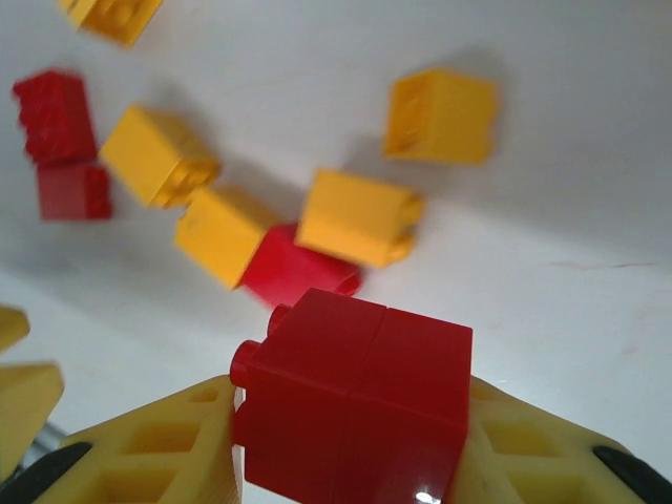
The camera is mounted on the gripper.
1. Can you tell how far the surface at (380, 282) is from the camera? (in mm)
193
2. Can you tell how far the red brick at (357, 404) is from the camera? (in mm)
70
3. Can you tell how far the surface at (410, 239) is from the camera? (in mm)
169
